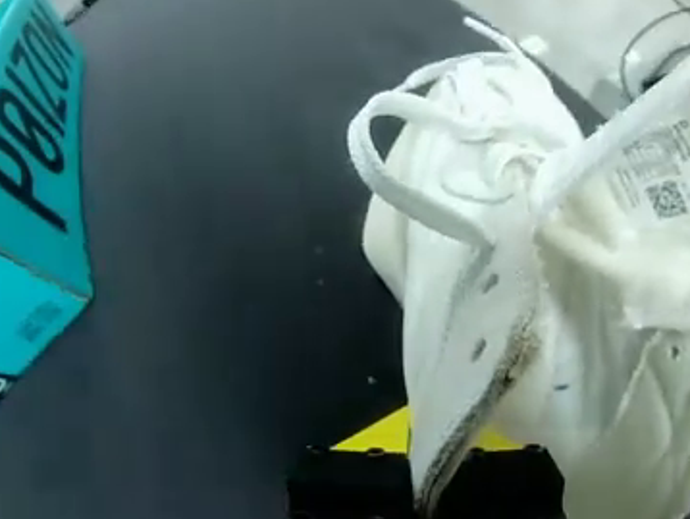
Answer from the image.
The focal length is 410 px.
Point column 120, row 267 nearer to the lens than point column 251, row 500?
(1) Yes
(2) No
2
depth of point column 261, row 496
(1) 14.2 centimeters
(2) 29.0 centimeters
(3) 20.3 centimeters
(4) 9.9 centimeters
3
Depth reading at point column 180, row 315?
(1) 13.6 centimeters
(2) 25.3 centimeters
2
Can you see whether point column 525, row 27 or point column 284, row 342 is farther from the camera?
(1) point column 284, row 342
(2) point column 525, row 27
2
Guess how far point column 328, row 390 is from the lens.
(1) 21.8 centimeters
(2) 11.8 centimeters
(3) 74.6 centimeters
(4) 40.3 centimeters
1
